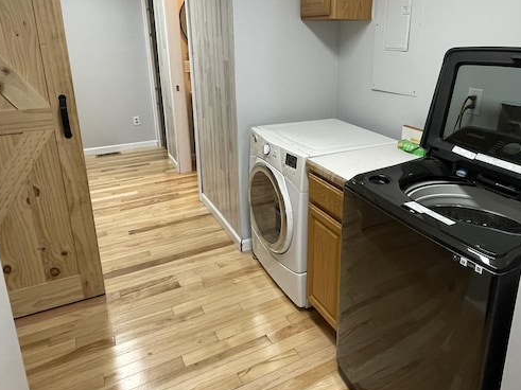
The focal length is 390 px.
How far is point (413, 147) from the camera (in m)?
1.898
